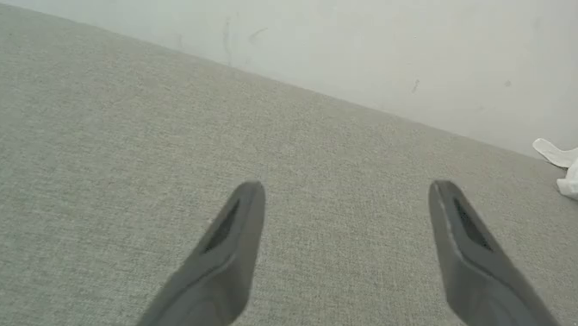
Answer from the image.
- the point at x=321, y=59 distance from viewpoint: 56.0 cm
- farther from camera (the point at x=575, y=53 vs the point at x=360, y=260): the point at x=575, y=53
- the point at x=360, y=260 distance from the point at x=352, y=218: 3.3 cm
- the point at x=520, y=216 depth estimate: 31.8 cm
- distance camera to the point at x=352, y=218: 26.6 cm
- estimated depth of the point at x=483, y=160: 38.8 cm
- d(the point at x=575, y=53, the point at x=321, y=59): 34.6 cm
